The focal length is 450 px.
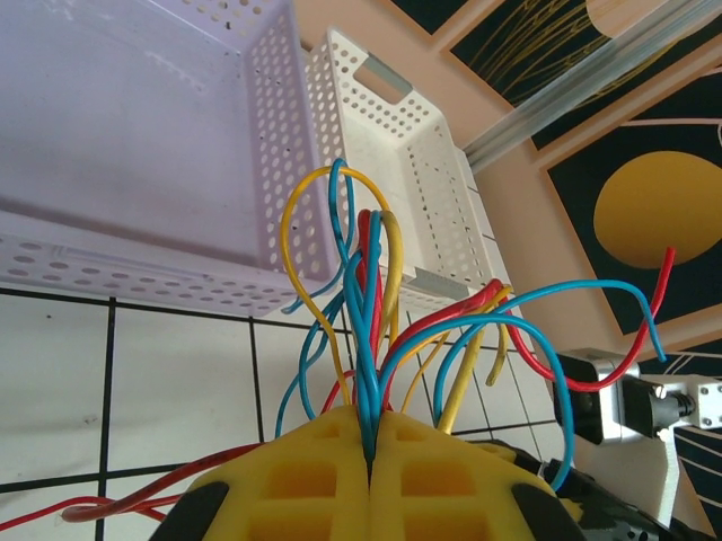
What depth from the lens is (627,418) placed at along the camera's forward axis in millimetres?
207

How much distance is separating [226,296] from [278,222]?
90 mm

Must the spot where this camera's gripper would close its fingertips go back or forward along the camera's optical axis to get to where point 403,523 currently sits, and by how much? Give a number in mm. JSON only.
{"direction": "back", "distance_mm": 37}

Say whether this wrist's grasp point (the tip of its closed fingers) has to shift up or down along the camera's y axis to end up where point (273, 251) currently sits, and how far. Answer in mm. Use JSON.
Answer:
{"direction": "up", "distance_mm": 52}

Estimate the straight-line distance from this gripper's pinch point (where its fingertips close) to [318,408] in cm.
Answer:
27.2

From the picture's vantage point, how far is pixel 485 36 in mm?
646

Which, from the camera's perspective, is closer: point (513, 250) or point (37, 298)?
point (37, 298)

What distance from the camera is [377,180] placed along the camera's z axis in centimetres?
56.4

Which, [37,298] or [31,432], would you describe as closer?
[31,432]

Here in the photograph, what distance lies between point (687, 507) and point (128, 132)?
2.504 ft

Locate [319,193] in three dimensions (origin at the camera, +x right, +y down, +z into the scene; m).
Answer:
(-0.029, -0.060, 0.338)

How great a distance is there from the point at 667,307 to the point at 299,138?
569 millimetres

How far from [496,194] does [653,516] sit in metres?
0.704

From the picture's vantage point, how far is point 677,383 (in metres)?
0.200

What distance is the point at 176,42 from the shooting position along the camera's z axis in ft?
1.365

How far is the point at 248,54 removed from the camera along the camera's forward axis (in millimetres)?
470

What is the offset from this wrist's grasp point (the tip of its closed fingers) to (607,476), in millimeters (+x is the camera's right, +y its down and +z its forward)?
(126, 70, 132)

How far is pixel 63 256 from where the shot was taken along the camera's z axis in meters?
0.220

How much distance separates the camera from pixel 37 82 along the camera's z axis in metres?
0.303

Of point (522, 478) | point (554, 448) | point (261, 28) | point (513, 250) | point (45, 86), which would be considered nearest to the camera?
point (522, 478)

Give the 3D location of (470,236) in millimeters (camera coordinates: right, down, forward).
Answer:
(131, -43, 521)

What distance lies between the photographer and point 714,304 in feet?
1.925

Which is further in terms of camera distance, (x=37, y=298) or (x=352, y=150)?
(x=352, y=150)

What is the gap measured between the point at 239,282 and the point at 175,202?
0.108 m

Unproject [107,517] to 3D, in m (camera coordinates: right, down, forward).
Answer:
(-0.131, 0.127, 0.230)

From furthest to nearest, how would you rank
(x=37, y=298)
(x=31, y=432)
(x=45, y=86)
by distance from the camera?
(x=45, y=86)
(x=37, y=298)
(x=31, y=432)

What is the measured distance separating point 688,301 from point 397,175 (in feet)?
1.431
